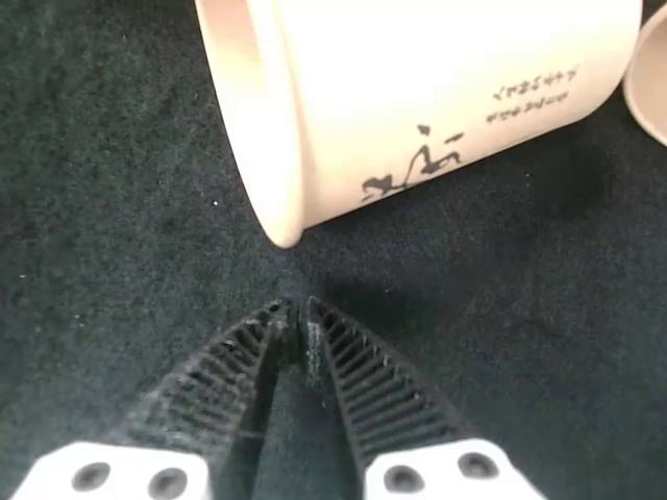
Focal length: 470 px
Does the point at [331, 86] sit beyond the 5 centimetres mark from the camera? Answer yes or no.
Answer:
Yes
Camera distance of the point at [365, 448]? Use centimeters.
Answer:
Approximately 8.7 centimetres
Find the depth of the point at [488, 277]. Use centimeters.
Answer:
Approximately 16.0 centimetres
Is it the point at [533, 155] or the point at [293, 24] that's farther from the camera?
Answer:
The point at [533, 155]
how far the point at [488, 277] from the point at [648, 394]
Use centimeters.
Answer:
Approximately 6.6 centimetres
